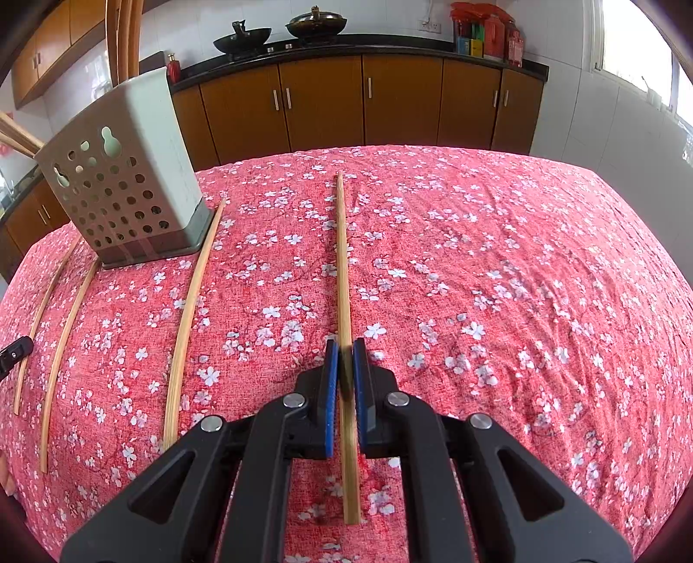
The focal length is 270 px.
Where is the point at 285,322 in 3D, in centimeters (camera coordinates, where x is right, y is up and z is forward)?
(-3.3, -2.2, 14.3)

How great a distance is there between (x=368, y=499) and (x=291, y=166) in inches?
11.45

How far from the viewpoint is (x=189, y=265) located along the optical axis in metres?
0.179

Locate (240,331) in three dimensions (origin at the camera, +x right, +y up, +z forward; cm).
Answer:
(-5.9, -2.8, 13.9)

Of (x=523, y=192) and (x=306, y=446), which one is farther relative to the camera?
(x=523, y=192)

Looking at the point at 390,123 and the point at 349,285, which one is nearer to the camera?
the point at 349,285

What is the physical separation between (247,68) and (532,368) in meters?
1.335

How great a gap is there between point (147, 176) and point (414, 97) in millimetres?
1345

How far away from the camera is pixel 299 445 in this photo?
0.062 m

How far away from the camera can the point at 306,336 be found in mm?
137

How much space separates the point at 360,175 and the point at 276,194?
0.082 meters

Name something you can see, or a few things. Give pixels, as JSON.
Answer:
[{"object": "window", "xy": [637, 47]}, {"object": "dark countertop", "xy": [390, 41]}]

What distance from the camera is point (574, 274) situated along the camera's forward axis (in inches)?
6.13

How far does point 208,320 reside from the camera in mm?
145

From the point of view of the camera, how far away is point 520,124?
1.180m

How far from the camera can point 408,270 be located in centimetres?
16.6

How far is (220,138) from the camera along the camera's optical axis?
3.503 ft

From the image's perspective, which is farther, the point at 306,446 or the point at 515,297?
the point at 515,297
